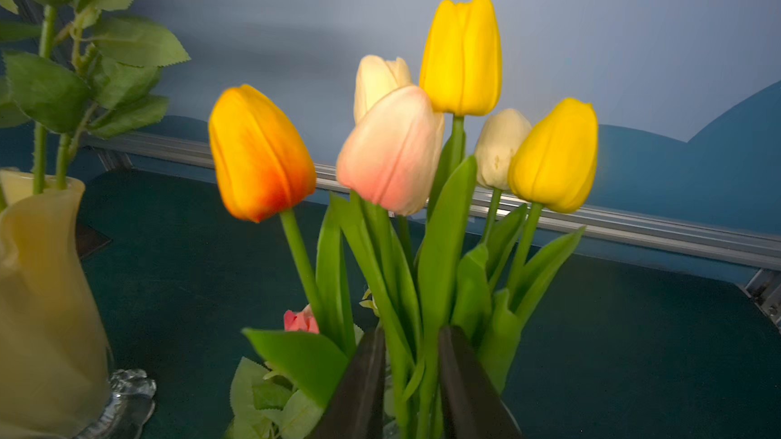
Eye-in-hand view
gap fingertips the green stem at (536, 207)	3 inches.
